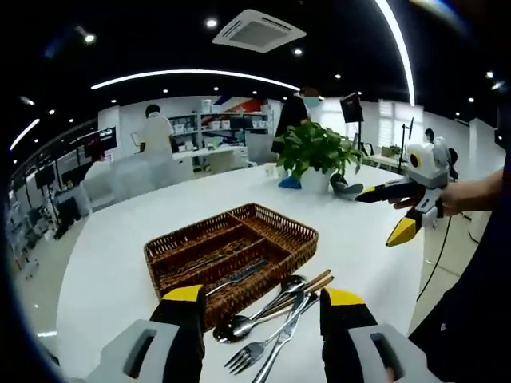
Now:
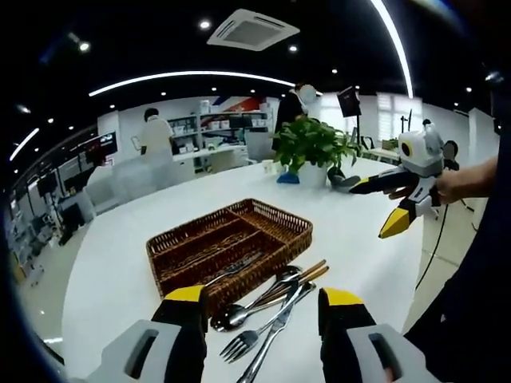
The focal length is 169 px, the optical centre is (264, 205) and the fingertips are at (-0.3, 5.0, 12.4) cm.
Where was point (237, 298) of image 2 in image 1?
[241, 308]
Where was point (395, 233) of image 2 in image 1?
[402, 242]
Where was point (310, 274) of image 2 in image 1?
[316, 284]
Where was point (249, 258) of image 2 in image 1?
[252, 266]
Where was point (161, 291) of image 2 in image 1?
[160, 297]
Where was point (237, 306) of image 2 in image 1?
[241, 316]
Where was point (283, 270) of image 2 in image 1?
[288, 280]
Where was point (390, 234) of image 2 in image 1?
[397, 242]
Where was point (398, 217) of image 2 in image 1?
[405, 226]
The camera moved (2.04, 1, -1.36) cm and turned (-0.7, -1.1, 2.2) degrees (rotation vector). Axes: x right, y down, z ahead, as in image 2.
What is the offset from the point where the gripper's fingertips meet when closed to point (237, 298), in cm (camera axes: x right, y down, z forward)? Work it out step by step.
Same point in image 1: (241, 308)
Lens distortion: too large to triangulate
Estimated depth ≈ 26.6 cm
Right of the camera ≈ -4.8 cm
Down from the camera ≈ 16.7 cm
From the fingertips = (right, down, depth) - fingertips = (-4.8, 16.7, 26.6) - (-0.3, 5.0, 12.4) = (-4.5, 11.7, 14.2) cm
Between the fingers? no
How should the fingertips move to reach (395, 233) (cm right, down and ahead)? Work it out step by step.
Same point in image 1: (402, 242)
Lens distortion: too large to triangulate
Estimated depth ≈ 16.2 cm
Right of the camera ≈ 16.4 cm
Down from the camera ≈ 3.5 cm
From the fingertips = (right, down, depth) - fingertips = (16.4, 3.5, 16.2) - (-0.3, 5.0, 12.4) = (16.7, -1.5, 3.8) cm
Between the fingers? no
